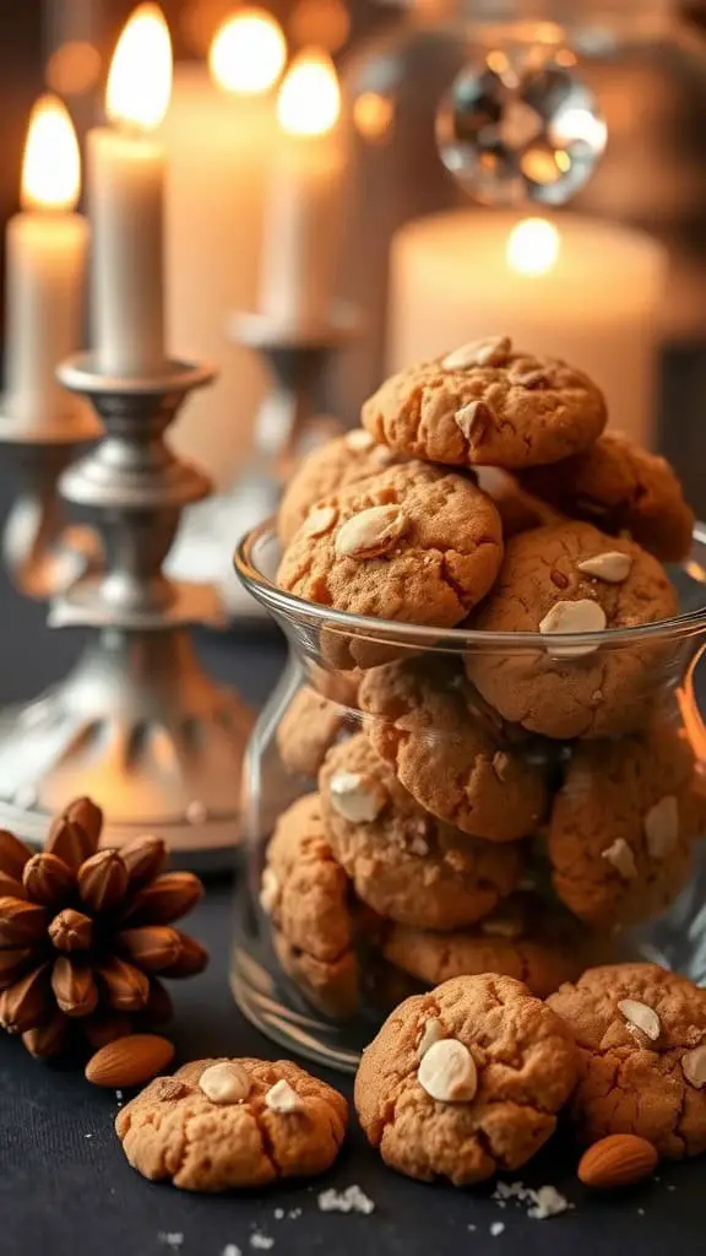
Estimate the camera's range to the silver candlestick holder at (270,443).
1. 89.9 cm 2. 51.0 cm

1

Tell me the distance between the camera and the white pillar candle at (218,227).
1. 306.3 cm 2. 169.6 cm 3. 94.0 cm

3

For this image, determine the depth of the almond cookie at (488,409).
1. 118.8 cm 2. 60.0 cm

2

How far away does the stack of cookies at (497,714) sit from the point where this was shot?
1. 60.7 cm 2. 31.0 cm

1

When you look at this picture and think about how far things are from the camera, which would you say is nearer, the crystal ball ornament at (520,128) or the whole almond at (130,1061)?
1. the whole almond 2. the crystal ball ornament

1

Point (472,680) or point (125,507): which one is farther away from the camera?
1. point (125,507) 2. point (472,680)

1

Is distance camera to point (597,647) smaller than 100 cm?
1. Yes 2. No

1

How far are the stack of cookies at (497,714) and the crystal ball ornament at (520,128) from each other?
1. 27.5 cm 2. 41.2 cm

1

